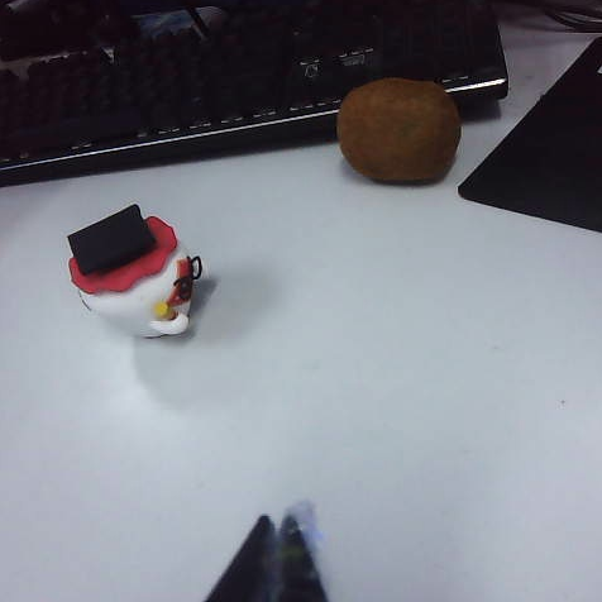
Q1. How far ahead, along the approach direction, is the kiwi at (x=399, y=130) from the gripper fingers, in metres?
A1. 0.253 m

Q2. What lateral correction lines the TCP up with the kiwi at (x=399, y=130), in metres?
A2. right by 0.041 m

